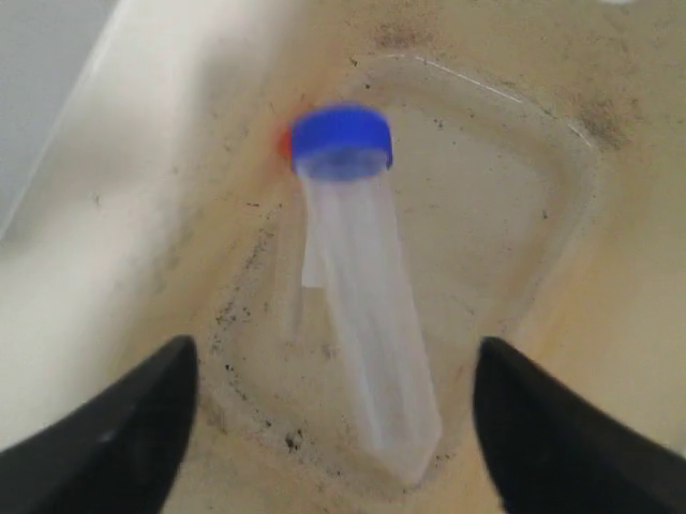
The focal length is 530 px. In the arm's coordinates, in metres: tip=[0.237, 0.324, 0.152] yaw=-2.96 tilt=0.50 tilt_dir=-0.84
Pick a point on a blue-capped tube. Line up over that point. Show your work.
Blue-capped tube: at (364, 322)
Going straight down, the gripper lands at: (418, 317)
Error right in the image ≈ -0.027 m
Error up in the image ≈ -0.003 m
Image right, in the arm's axes = (cos(yaw), sin(yaw)) = (cos(-2.96), sin(-2.96)) = (-0.984, -0.181)
Image up, in the arm's axes = (-sin(yaw), cos(yaw)) = (0.181, -0.984)
Move = error right × image right + error up × image up = -0.027 × (-0.984, -0.181) + (-0.003) × (0.181, -0.984) = (0.026, 0.008) m
Target = tip + move = (0.237, 0.324) + (0.026, 0.008) = (0.263, 0.332) m
Distance to move = √(0.026² + 0.008²) = 0.027 m
Lined up before the move (within 0.02 m)? 0.027 ≥ 0.02, so no
